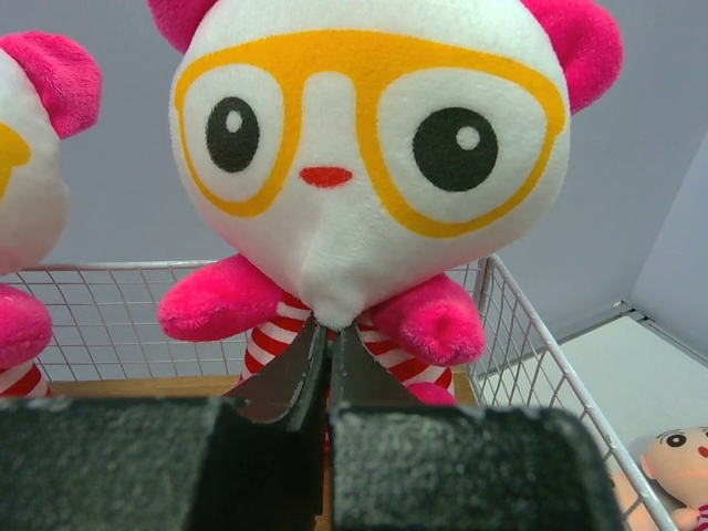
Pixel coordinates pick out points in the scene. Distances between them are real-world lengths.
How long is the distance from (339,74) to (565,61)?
6.1 centimetres

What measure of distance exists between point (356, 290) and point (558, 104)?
0.220ft

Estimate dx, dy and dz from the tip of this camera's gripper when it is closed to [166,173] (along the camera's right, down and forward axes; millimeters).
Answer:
(-163, -105, 244)

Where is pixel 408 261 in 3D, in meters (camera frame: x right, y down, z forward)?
(0.015, -0.002, 0.116)

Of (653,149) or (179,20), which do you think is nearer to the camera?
(179,20)

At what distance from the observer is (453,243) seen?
0.115 meters

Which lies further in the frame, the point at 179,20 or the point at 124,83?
the point at 124,83

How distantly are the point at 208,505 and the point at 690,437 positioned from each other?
71.6 cm

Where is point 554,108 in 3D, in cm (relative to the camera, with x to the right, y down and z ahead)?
(4.8, -3.8, 10.1)

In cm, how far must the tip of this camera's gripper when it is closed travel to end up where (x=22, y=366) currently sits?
12.5

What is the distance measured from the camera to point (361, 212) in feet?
0.352

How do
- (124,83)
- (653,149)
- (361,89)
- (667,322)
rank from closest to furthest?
(361,89) → (124,83) → (653,149) → (667,322)

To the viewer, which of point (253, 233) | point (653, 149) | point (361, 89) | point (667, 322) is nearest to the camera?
point (361, 89)

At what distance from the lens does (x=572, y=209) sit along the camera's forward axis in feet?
2.267

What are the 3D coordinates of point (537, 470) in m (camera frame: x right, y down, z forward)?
(0.013, 0.014, 0.030)

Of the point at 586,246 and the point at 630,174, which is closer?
the point at 630,174

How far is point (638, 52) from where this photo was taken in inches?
22.76

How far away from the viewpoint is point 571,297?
2.730 feet

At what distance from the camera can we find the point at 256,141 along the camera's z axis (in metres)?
0.106

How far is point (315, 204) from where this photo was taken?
108 mm

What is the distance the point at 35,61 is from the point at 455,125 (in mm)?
148

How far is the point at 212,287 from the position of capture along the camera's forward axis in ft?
0.417

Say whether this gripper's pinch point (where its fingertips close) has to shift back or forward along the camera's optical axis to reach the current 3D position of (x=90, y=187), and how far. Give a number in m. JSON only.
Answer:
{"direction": "forward", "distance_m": 0.220}

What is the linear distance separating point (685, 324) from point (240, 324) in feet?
3.309

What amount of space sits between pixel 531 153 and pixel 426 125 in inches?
1.04

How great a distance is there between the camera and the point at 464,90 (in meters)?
0.096

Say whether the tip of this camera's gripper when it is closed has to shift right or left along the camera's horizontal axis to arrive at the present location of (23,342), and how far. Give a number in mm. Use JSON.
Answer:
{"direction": "left", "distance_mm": 103}
